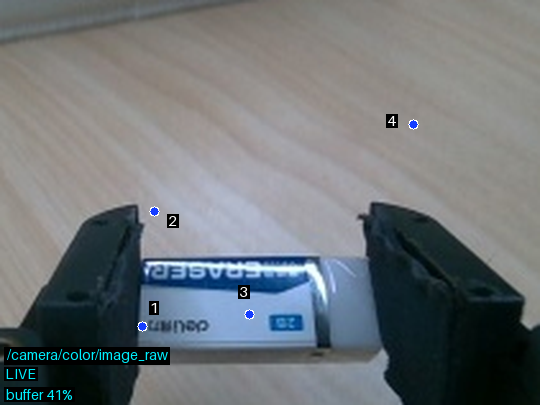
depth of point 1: 91mm
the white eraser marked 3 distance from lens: 95mm
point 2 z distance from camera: 170mm
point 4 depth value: 202mm
